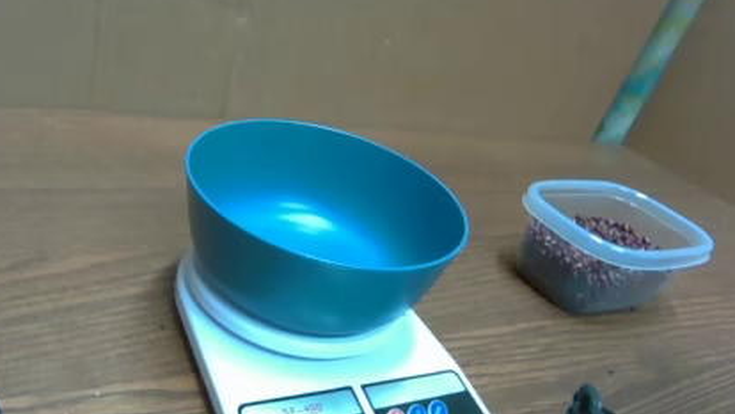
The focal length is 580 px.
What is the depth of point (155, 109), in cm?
63.1
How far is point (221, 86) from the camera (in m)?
0.650
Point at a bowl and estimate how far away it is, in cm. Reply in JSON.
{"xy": [331, 224], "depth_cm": 41.7}
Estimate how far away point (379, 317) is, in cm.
30.9
